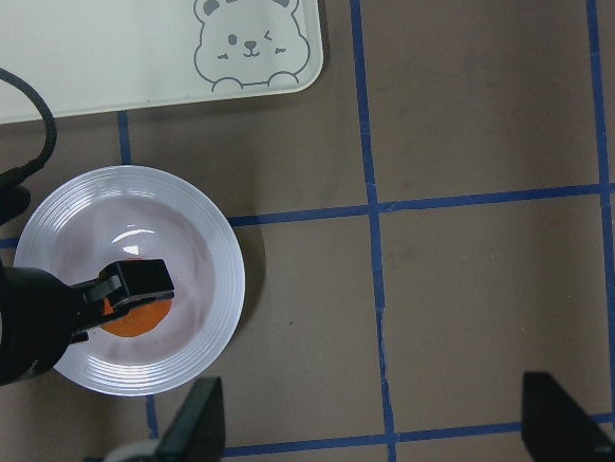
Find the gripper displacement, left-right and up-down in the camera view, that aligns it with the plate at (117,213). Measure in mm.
Left 223 mm and up 18 mm.

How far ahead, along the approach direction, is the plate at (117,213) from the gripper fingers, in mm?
Approx. 323 mm.

